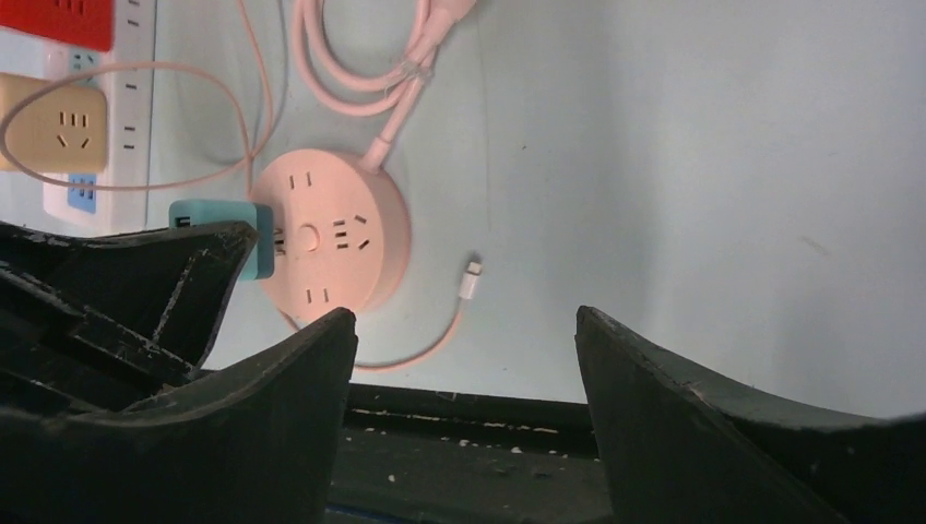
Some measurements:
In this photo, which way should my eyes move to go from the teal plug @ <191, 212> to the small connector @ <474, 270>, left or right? right
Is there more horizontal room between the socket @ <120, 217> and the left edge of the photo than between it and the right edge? no
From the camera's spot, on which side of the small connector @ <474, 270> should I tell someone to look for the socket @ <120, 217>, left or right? left
